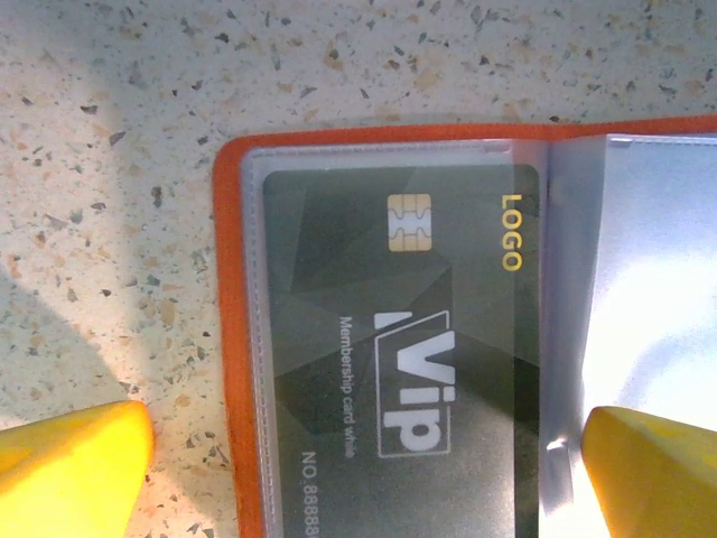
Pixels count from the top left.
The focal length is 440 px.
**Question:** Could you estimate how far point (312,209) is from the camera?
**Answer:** 3.5 in

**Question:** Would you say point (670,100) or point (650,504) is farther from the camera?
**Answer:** point (670,100)

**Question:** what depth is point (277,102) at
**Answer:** 3.6 in

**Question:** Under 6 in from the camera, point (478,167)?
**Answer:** yes

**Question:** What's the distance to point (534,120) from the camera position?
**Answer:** 3.8 in

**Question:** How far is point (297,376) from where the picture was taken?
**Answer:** 3.6 in

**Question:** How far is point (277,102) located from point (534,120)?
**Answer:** 2.2 in

